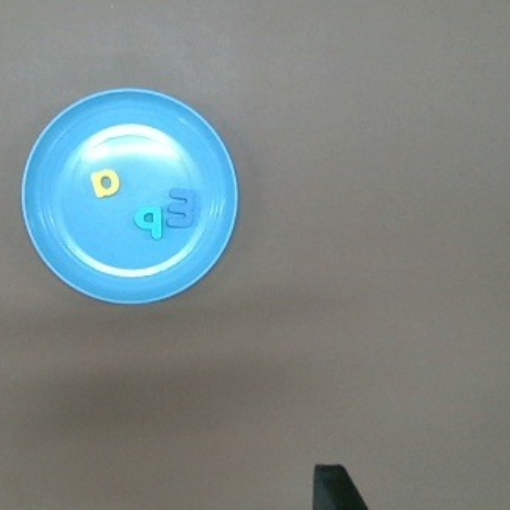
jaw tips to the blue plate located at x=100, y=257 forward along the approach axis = 0.419 m
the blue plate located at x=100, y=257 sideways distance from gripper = left 0.062 m
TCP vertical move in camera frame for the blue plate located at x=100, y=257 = up
